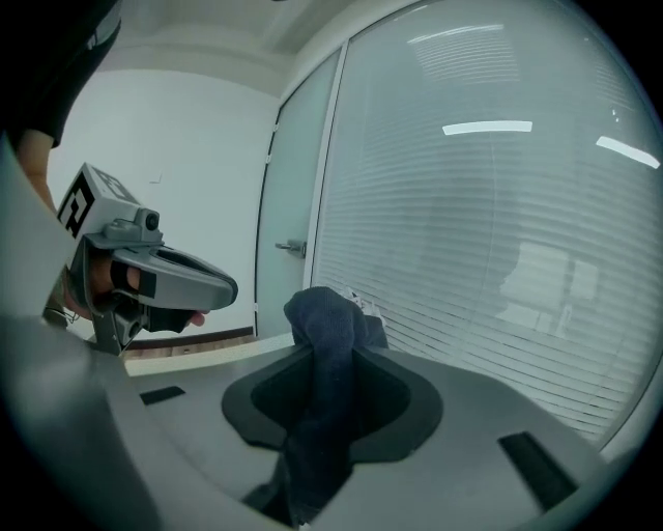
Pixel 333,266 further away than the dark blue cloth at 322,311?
Yes
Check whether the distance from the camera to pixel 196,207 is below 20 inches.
No
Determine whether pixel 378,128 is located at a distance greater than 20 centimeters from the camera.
Yes
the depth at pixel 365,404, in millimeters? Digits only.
82
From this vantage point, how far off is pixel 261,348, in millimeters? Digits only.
384
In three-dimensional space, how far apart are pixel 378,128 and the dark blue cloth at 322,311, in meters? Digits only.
0.564
